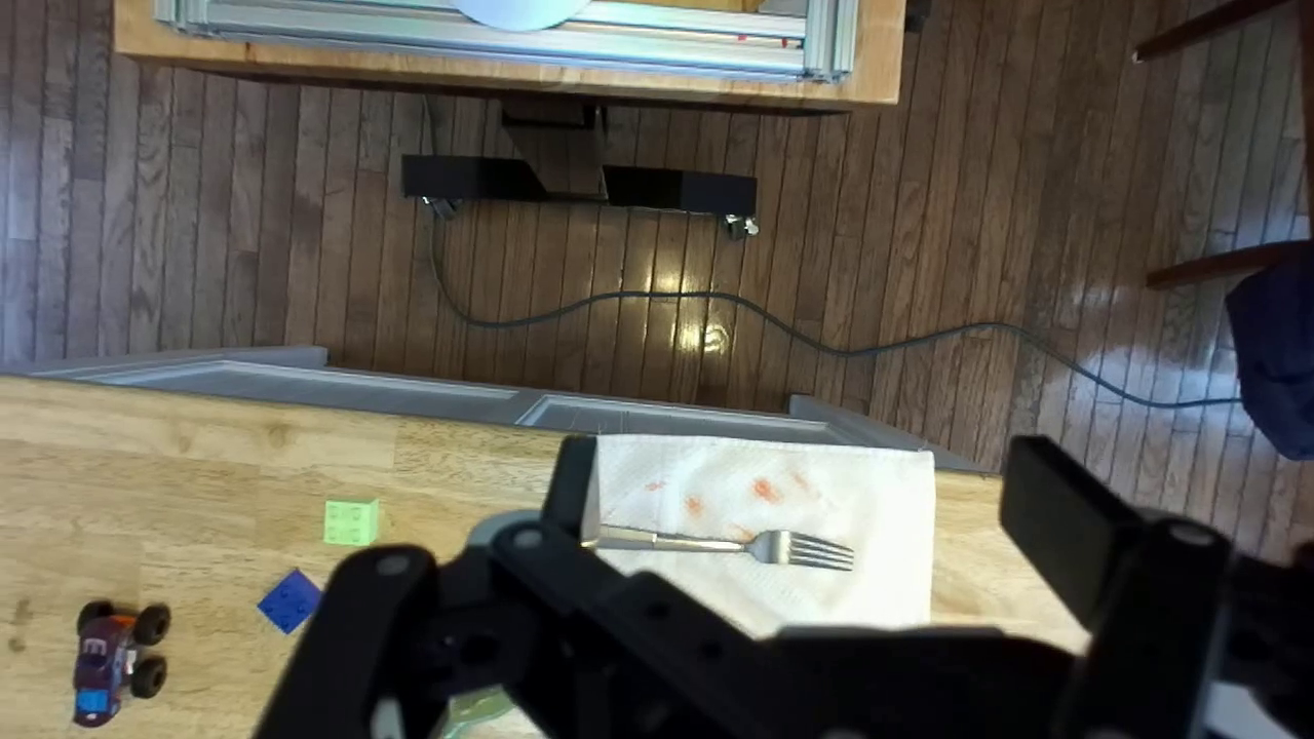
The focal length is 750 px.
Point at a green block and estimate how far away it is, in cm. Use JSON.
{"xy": [349, 516], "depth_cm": 56.4}
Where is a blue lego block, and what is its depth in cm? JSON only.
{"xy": [290, 604], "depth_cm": 55.9}
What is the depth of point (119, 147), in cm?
140.4
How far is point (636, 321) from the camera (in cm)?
145.6
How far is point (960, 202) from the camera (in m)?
1.465
